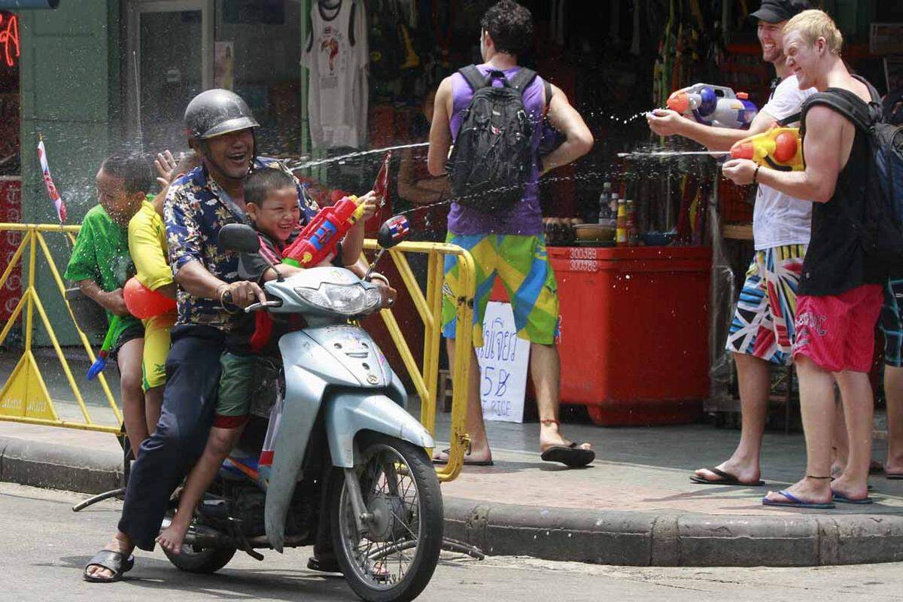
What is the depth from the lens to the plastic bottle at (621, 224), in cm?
1921.9
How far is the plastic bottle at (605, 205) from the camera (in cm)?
1981.2
